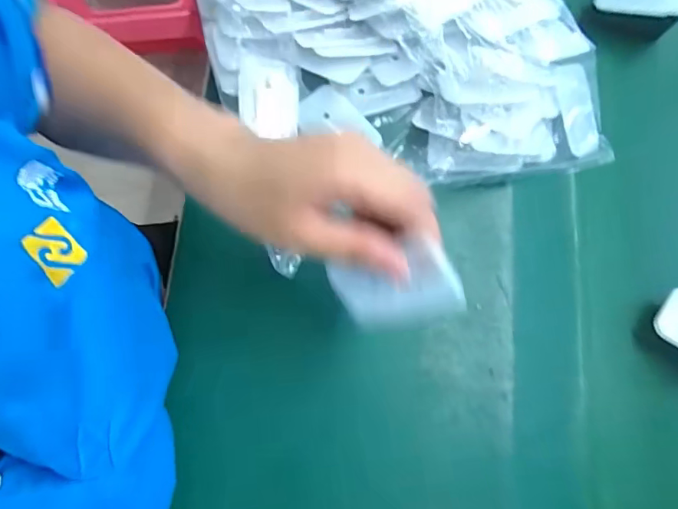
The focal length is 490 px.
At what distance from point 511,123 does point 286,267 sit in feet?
0.632

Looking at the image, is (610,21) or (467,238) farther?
(610,21)

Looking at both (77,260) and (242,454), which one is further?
(242,454)

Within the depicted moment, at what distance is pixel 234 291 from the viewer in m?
0.351

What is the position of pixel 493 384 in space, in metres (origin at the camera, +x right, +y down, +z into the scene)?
(0.108, 0.091, 0.340)

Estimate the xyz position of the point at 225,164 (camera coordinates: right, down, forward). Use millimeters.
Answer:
(-56, -44, 240)

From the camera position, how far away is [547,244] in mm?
380

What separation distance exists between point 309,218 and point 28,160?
0.413 ft

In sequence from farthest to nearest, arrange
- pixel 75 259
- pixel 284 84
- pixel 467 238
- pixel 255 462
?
pixel 284 84 → pixel 467 238 → pixel 255 462 → pixel 75 259

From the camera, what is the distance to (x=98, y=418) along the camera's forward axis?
21.4cm

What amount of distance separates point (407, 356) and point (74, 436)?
21.2cm

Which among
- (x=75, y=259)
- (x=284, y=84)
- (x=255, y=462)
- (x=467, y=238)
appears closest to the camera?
(x=75, y=259)

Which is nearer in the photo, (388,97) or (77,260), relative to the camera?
(77,260)

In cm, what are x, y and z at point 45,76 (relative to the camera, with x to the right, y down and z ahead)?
(-16.9, -10.3, 28.0)

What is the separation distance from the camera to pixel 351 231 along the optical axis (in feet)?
0.748

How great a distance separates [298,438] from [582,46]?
1.165ft

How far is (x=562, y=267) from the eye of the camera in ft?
1.248

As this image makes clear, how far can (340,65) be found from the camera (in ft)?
1.251

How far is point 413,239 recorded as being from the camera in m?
0.230

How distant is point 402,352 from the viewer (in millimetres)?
342

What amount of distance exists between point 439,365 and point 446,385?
1.4cm

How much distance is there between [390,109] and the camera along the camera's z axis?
0.392m

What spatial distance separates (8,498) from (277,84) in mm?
324
